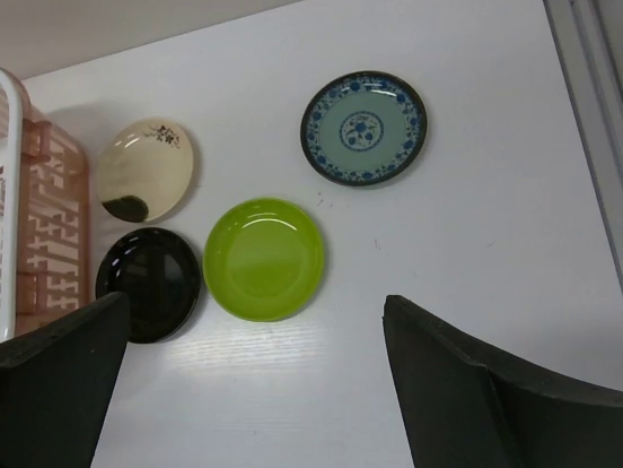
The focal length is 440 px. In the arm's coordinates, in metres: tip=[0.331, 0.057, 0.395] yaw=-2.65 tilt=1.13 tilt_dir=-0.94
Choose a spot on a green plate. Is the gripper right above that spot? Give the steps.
Green plate: pixel (265, 249)
Going straight down, the gripper lands at: (363, 341)
Gap right in the picture: about -0.113 m
Gap up in the picture: about 0.113 m
Picture right, in the arm's axes = (cos(yaw), sin(yaw)) = (cos(-2.65), sin(-2.65)) = (-0.882, -0.472)
Picture up, in the arm's axes = (-sin(yaw), cos(yaw)) = (0.472, -0.882)
Move = gap right * picture right + gap up * picture up = -0.113 * (-0.882, -0.472) + 0.113 * (0.472, -0.882) = (0.153, -0.046) m
Target = tip + move = (0.331, 0.057) + (0.153, -0.046) = (0.484, 0.011) m
Length of the move = sqrt(0.153^2 + (-0.046)^2) = 0.160 m
Lined up (within 0.02 m)? 0.160 >= 0.02, so no
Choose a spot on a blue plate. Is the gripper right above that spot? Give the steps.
Blue plate: pixel (363, 131)
Going straight down, the gripper lands at: (363, 341)
Gap right in the picture: about 0.013 m
Gap up in the picture: about 0.254 m
Picture right, in the arm's axes = (cos(yaw), sin(yaw)) = (cos(-2.65), sin(-2.65)) = (-0.882, -0.472)
Picture up, in the arm's axes = (-sin(yaw), cos(yaw)) = (0.472, -0.882)
Move = gap right * picture right + gap up * picture up = 0.013 * (-0.882, -0.472) + 0.254 * (0.472, -0.882) = (0.108, -0.230) m
Target = tip + move = (0.331, 0.057) + (0.108, -0.230) = (0.439, -0.173) m
Length of the move = sqrt(0.108^2 + (-0.230)^2) = 0.254 m
Lined up (within 0.02 m)? 0.254 >= 0.02, so no
